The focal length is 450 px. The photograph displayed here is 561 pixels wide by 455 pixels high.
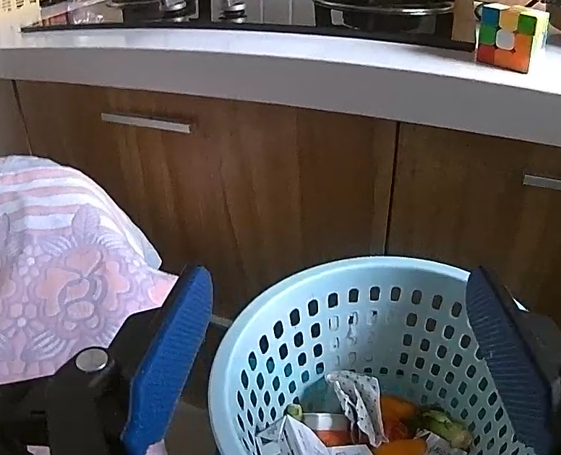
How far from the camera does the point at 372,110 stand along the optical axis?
0.39 metres

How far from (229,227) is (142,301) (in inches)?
9.75

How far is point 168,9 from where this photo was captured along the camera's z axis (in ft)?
1.80

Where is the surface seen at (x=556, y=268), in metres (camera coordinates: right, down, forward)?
(0.299, 0.054, 0.424)

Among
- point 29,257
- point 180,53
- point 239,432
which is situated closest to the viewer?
point 239,432

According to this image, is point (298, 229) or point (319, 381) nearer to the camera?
point (319, 381)

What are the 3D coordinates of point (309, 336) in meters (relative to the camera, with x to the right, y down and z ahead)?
(0.026, 0.108, 0.430)

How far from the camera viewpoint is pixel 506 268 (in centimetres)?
45.0

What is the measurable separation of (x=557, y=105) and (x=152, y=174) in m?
0.48

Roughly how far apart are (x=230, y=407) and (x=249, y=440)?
4.5cm

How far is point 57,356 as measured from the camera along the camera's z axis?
27.8 cm

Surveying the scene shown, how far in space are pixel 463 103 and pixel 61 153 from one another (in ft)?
1.91

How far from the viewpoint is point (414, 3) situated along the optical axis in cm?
54.4

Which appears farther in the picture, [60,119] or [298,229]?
[60,119]

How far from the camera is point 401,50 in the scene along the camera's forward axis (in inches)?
15.54

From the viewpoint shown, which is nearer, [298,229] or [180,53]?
[180,53]

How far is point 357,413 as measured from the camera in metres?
0.43

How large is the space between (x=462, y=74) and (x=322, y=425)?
14.30 inches

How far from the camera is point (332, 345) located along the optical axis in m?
0.45

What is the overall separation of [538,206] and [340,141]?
0.21 m

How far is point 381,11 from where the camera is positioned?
52.8cm

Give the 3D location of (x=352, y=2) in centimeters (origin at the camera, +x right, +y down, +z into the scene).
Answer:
(9.4, -31.1, 55.7)

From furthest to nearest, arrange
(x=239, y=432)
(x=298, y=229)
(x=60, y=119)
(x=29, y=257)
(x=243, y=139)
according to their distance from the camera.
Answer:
(x=60, y=119)
(x=298, y=229)
(x=243, y=139)
(x=29, y=257)
(x=239, y=432)
